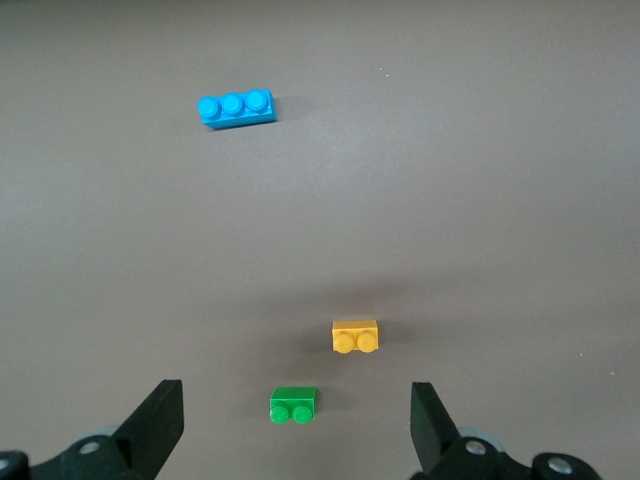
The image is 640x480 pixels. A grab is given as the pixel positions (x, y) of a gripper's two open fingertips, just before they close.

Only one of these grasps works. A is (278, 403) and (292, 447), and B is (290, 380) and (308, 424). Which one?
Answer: B

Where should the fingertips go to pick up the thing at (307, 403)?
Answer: [[288, 380], [297, 425]]

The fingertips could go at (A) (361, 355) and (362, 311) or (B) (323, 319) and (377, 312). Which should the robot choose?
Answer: A

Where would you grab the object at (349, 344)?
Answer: [[352, 355], [353, 313]]

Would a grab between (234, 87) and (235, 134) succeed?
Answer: Yes

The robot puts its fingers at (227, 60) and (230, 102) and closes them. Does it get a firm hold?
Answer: No

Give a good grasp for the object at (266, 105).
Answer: [[237, 90], [243, 130]]

